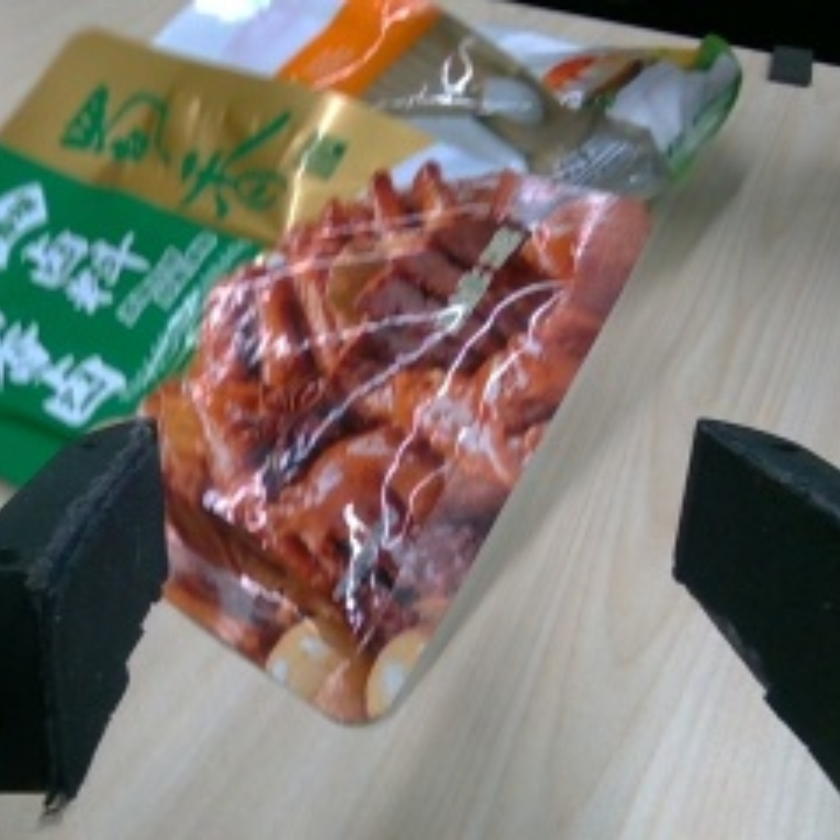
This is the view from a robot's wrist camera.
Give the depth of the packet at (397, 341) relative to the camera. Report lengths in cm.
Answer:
20.7 cm
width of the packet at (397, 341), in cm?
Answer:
10.0 cm
